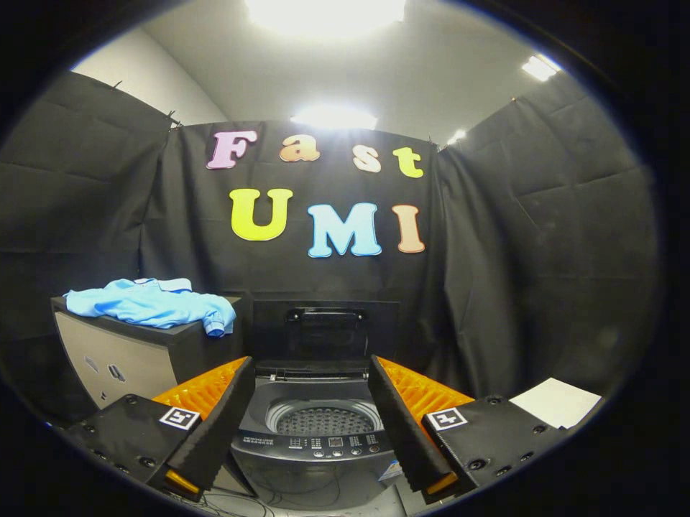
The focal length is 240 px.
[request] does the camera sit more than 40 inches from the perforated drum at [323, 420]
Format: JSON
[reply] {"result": false}
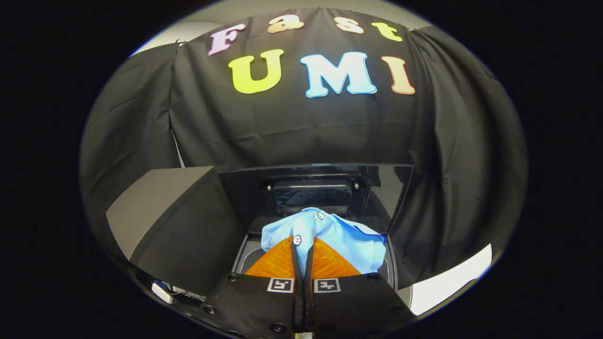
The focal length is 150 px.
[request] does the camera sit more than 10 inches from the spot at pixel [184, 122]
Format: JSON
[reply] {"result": true}
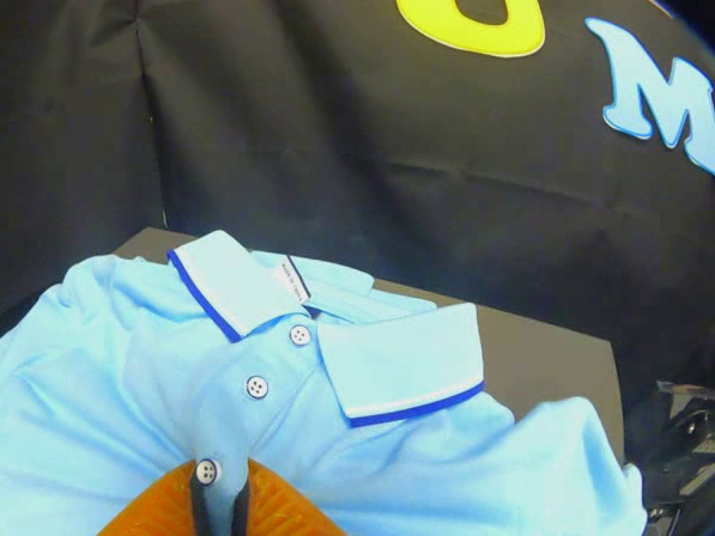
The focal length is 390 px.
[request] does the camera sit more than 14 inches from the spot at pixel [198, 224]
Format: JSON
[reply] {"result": true}
